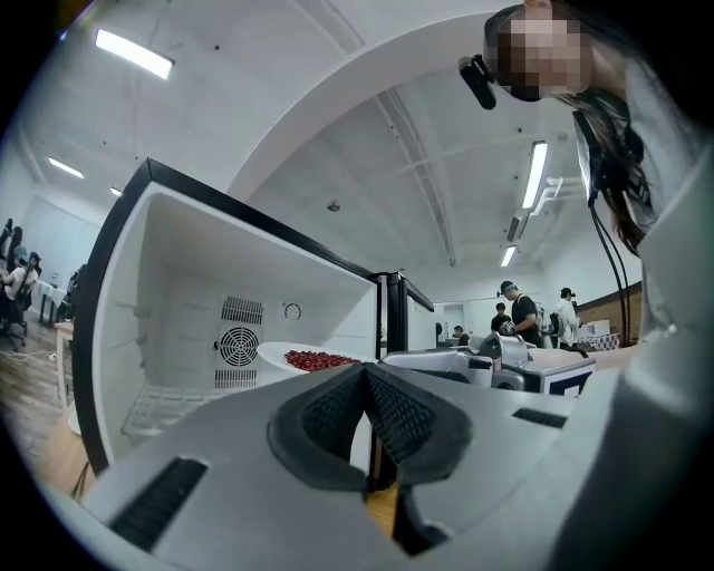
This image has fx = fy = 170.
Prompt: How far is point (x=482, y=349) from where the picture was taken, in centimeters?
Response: 14.6

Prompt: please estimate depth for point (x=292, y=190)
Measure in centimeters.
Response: 262.3

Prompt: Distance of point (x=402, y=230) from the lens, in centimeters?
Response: 370.7

